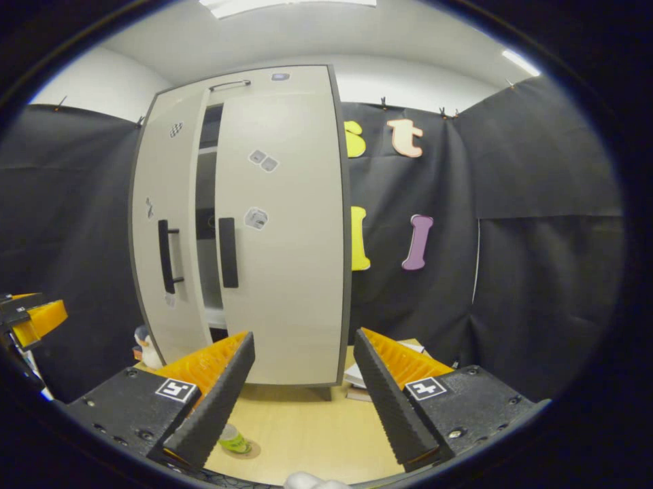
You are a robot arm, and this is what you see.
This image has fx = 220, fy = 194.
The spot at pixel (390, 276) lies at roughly 38 inches from the camera.
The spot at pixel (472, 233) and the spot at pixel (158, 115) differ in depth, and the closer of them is the spot at pixel (158, 115).
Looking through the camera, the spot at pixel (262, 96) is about 14 inches away.
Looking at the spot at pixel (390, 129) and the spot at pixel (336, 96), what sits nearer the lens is the spot at pixel (336, 96).
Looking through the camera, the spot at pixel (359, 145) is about 36 inches away.
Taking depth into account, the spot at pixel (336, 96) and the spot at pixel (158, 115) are 17 inches apart.
